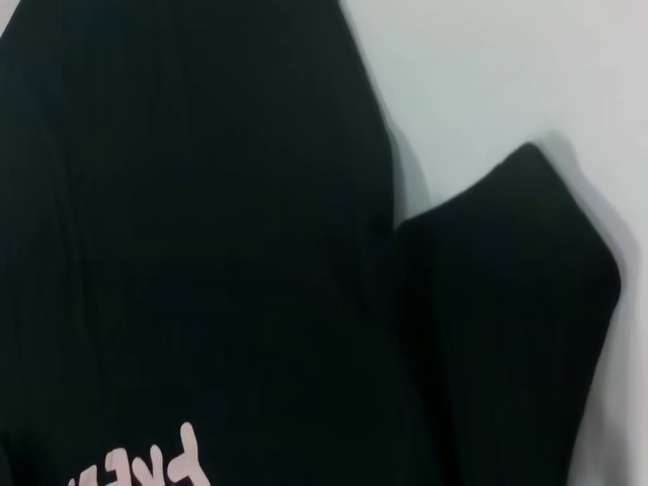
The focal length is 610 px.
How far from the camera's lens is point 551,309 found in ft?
0.712

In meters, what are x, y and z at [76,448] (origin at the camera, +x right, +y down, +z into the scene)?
(-0.182, 0.145, 0.443)

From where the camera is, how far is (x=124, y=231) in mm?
423

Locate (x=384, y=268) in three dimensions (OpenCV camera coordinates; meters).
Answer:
(0.023, 0.010, 0.266)

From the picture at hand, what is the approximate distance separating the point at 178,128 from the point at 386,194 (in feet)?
0.574

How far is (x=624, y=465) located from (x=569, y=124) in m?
0.116

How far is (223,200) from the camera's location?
350 mm

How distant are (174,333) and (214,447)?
7.3 centimetres

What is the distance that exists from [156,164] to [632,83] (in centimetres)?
28.9

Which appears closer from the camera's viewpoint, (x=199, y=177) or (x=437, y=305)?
(x=437, y=305)

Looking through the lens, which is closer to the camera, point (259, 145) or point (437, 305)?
point (437, 305)

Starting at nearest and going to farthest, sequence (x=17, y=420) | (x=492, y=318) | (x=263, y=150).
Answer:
(x=492, y=318) → (x=263, y=150) → (x=17, y=420)

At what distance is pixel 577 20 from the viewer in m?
0.222

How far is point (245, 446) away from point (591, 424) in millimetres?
179

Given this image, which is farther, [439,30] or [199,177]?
[199,177]

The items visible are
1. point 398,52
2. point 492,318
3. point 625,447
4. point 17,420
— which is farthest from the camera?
point 17,420

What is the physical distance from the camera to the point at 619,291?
0.667 feet

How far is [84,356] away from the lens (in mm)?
446

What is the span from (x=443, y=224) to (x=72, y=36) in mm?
391

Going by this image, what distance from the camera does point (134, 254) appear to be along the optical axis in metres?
0.412

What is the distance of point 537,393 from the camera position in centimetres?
21.6

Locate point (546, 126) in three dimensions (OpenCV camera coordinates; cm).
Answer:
(7.9, -4.4, 22.6)

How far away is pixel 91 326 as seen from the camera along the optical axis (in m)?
0.443
